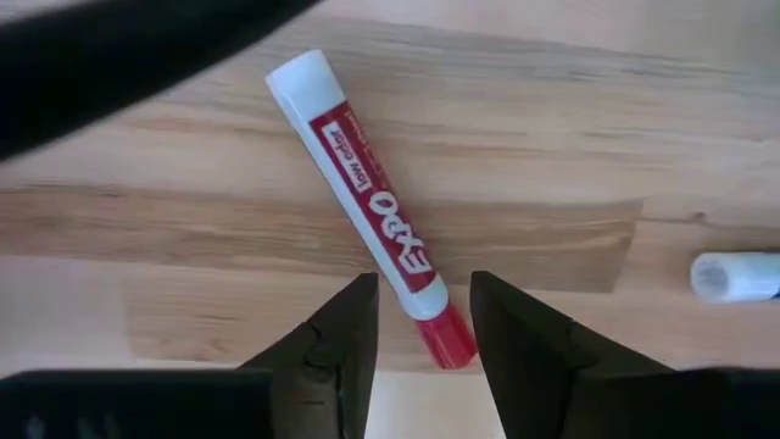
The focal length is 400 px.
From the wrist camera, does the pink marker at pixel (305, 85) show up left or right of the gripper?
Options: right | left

left

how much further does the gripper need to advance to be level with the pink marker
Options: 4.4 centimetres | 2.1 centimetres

2.1 centimetres

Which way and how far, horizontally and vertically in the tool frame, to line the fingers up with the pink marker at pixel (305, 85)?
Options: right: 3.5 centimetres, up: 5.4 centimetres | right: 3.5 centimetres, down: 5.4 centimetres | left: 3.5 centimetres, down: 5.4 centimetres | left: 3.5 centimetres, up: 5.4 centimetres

left: 3.5 centimetres, up: 5.4 centimetres

